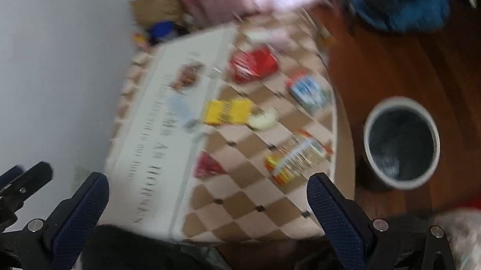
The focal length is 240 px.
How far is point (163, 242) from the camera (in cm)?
51.3
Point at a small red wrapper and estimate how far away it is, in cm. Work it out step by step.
Position in the image: (208, 165)
Edge pixels: (205, 152), (210, 176)
Span in the image = √((210 − 205)² + (176 − 152)²) = 25 px
Physical span ≈ 5.1 cm
Distance from the camera = focal length × physical span ÷ span in the image = 240 × 5.1 ÷ 25 = 49.0 cm
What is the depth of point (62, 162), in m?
0.755
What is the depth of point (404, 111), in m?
0.499
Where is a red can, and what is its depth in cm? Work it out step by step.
Position in the image: (254, 65)
Edge pixels: (230, 71), (275, 58)
Span in the image = √((275 − 230)² + (71 − 58)²) = 47 px
Physical span ≈ 10.1 cm
Distance from the camera = focal length × physical span ÷ span in the image = 240 × 10.1 ÷ 47 = 51.6 cm
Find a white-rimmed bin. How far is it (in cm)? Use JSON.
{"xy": [400, 141], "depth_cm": 57.5}
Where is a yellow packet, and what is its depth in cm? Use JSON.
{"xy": [227, 112], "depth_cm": 50.2}
